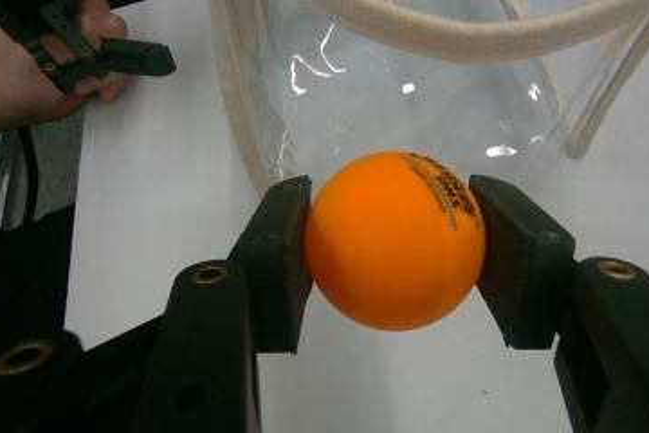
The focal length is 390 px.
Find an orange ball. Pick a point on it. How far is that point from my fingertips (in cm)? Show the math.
Where the fingertips would meet: at (392, 239), depth: about 11.2 cm
Orange ball: at (395, 240), depth: about 8.2 cm
Ahead = object depth - fingertip depth = 8.2 - 11.2 = -3.0 cm
Right of the fingertips: about -0.2 cm
Down from the fingertips: about -0.1 cm
Straight-line distance = sqrt(ahead^2 + right^2 + down^2) = sqrt((-3.0)^2 + (-0.2)^2 + (-0.1)^2) = 3.0 cm
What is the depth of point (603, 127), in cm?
29.7
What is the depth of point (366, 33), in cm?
9.0
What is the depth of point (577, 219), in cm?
27.4
